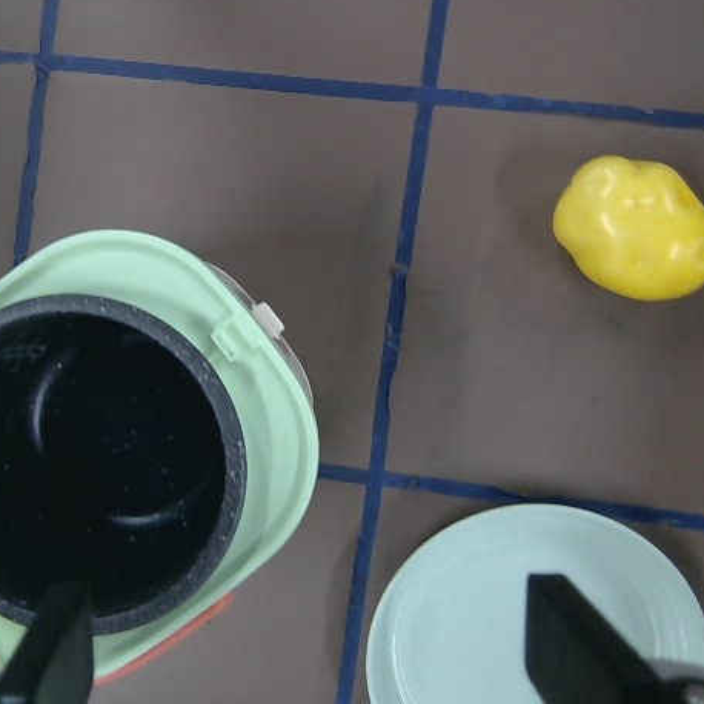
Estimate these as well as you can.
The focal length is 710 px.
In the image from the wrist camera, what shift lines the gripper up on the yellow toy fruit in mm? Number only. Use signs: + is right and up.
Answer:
[192, 97]
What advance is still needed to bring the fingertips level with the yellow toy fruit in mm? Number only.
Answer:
229
